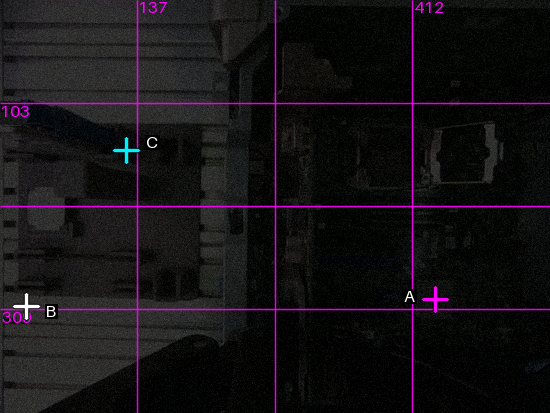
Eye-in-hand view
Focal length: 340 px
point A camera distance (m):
0.375
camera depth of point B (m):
0.413
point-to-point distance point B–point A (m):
0.488
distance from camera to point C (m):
0.376
